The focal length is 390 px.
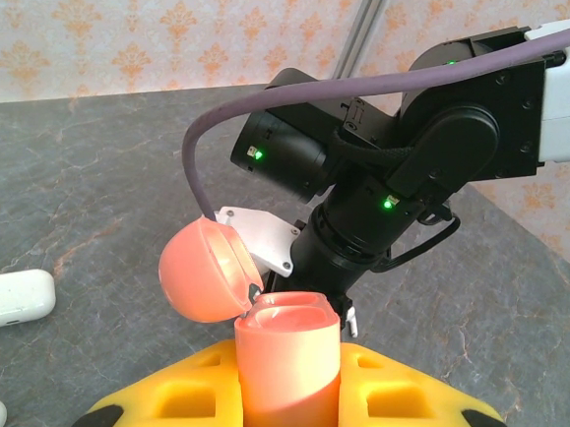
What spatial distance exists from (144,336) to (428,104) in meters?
0.283

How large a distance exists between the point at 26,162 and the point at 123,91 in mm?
227

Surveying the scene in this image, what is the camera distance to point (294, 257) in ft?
0.957

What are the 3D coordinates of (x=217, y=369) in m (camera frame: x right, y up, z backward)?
(-0.014, -0.032, -0.077)

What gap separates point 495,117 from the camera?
0.603ft

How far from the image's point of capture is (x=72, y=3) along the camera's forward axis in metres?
0.490

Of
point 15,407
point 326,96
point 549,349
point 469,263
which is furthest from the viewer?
point 469,263

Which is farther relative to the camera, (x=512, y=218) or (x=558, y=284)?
(x=512, y=218)

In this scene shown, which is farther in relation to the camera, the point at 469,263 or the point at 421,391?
the point at 469,263

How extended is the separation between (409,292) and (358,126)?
0.295m

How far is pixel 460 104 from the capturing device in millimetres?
183

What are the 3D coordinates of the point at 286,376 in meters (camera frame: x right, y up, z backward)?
(0.000, -0.029, -0.068)

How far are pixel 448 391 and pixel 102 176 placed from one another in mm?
455

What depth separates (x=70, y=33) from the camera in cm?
51.0

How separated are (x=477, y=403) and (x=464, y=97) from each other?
15.7 centimetres

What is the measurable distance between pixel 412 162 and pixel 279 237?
0.135 metres

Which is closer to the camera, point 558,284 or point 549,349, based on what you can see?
point 549,349

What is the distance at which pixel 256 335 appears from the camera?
6.9 centimetres

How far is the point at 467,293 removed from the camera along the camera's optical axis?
48.9 cm

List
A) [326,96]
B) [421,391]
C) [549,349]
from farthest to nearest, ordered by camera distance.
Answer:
[549,349] > [326,96] > [421,391]

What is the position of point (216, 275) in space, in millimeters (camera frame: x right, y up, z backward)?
(-12, -11, -70)

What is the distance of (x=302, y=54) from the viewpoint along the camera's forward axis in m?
0.801

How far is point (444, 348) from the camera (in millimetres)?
414
